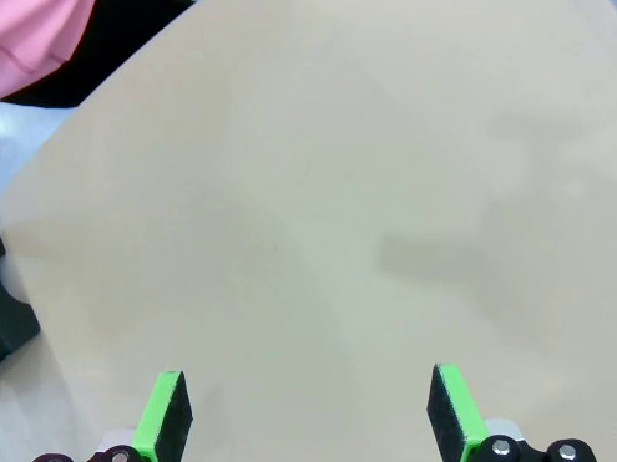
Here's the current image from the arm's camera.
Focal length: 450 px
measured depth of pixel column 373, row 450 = 14.7 inches
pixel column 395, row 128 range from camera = 14.3 inches
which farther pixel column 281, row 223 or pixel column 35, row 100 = Pixel column 35, row 100
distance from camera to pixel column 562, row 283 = 12.8 inches
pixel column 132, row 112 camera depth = 17.4 inches
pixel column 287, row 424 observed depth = 15.6 inches
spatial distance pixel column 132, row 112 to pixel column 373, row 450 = 16.2 inches
